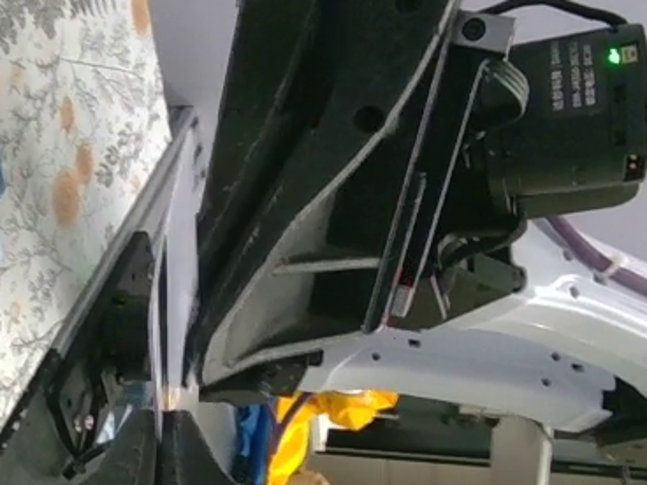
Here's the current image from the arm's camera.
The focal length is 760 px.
Operator: As seen in the photo, which lies farther from the camera: the point at (x=208, y=341) or the point at (x=37, y=55)? Answer in a sentence.
Robot: The point at (x=37, y=55) is further away.
Operator: In terms of distance to the camera, which is greater: the point at (x=310, y=294) or the point at (x=637, y=422)? Tell me briefly.
Robot: the point at (x=637, y=422)
Operator: Give me the depth of the point at (x=470, y=44). Give it in centimetres. Answer in a sentence.
Robot: The camera is 21.5 centimeters from the point at (x=470, y=44).
Operator: Please tell me the depth of the point at (x=317, y=34) as seen from the camera. Give it in centimetres. Tell me briefly.
Robot: About 21.3 centimeters from the camera.
Operator: Please report the distance between the lens and the point at (x=380, y=231). Give it in centimetres. Tell me briefly.
Robot: Roughly 21.2 centimeters from the viewpoint.
